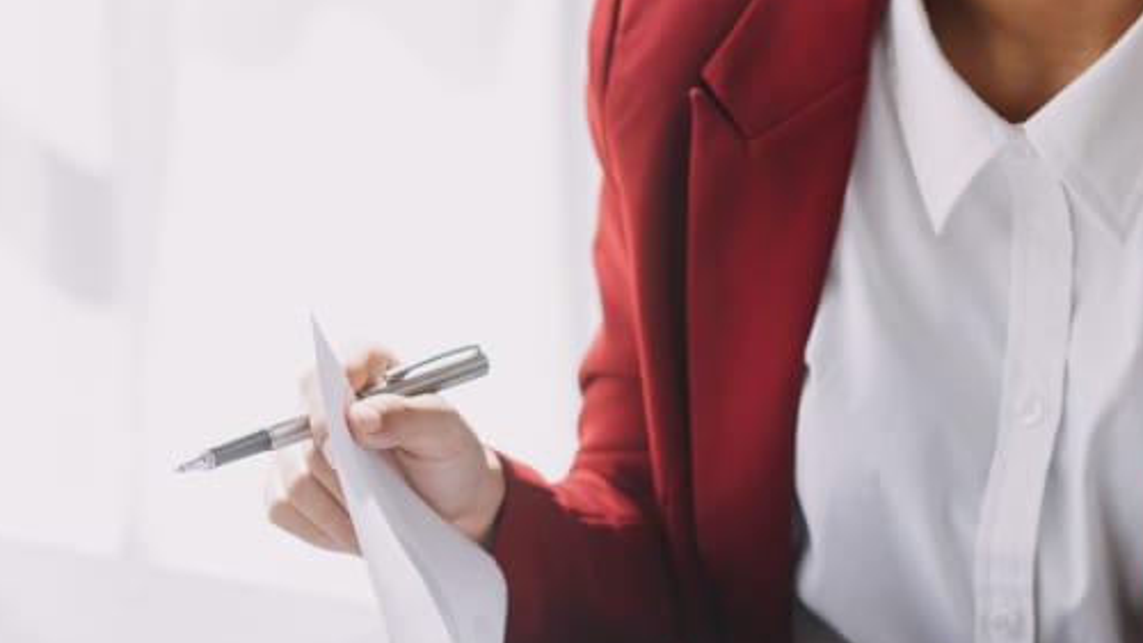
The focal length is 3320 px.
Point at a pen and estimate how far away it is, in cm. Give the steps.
Position in the image: (392, 380)
Opposite edges: (177, 470), (483, 353)
Apparent size = √((483 − 177)² + (470 − 353)²) = 328 px
Real size ≈ 13.6 cm
Distance from the camera = focal length × real size ÷ apparent size = 3320 × 13.6 ÷ 328 = 137.7 cm
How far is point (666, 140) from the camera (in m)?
1.523
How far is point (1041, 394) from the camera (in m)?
1.458
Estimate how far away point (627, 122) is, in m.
1.529
